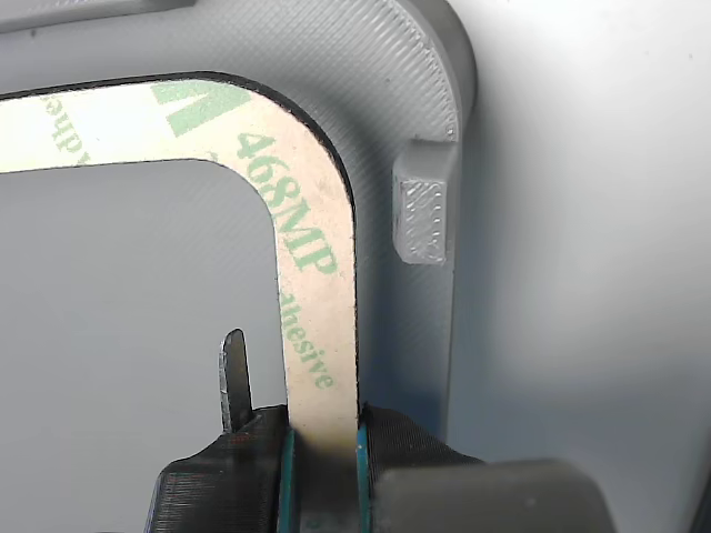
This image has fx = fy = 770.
<question>Estimate how far point (x=22, y=39) lies from point (x=562, y=190) in the physical scene.</question>
<answer>117 millimeters</answer>
<question>Estimate how far point (x=26, y=205) lies from point (x=349, y=91) in the physical scene.</question>
<answer>71 millimeters</answer>
<question>Estimate how far point (x=47, y=280) lies from point (x=342, y=51) in the physical scene.</question>
<answer>80 millimeters</answer>
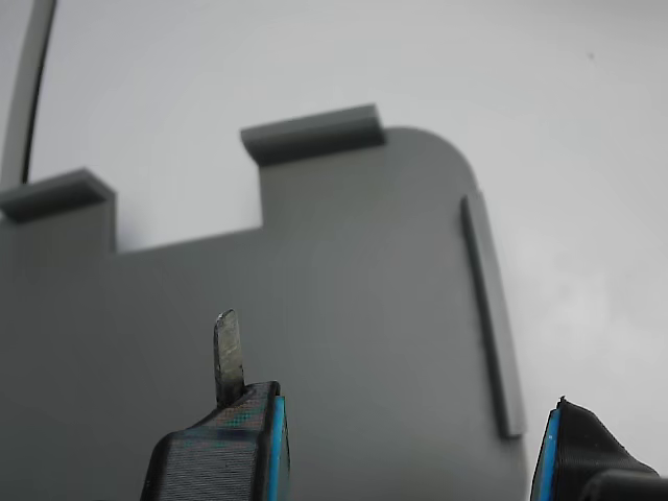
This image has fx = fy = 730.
<question>Estimate how far point (x=327, y=435) lies from point (x=67, y=395) in the physical scene.</question>
<answer>111 millimeters</answer>
<question>Estimate how far point (x=490, y=469) lies from point (x=407, y=227) in the physical scene.</question>
<answer>93 millimeters</answer>
<question>Estimate how far point (x=284, y=19) lies from point (x=67, y=285) in the physical scene.</question>
<answer>181 millimeters</answer>
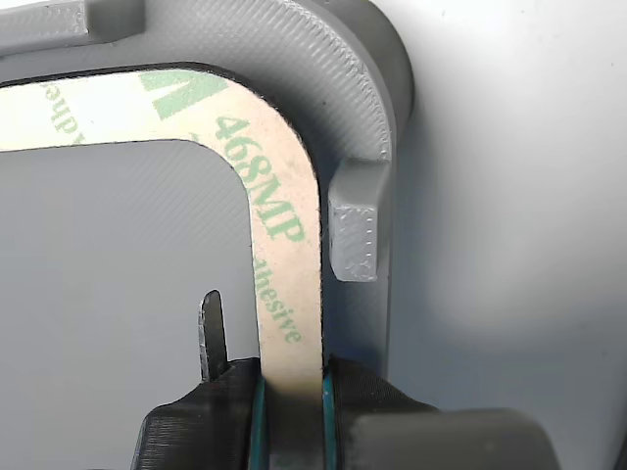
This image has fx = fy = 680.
<question>Estimate how far point (x=572, y=116) lies from point (x=433, y=215) in the physical scene.</question>
<answer>42 millimeters</answer>
<question>Estimate how far point (x=453, y=16) lies from point (x=412, y=184) in the physical scene.</question>
<answer>42 millimeters</answer>
<question>Estimate how far point (x=530, y=99) lies from point (x=2, y=279) in the physical scene.</question>
<answer>132 millimeters</answer>
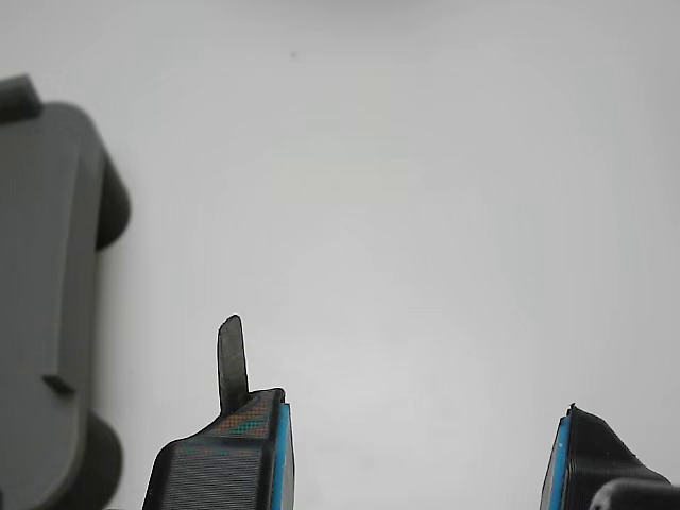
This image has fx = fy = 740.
<question>Estimate how far point (x=121, y=358) lies from point (x=584, y=296) in the physical scene.</question>
<answer>193 millimeters</answer>
<question>Estimate how far point (x=517, y=138) lies from point (x=36, y=232) in the physical scene.</question>
<answer>214 millimeters</answer>
<question>Estimate how far point (x=622, y=158) lies from point (x=520, y=23) in the physical scene.</question>
<answer>94 millimeters</answer>
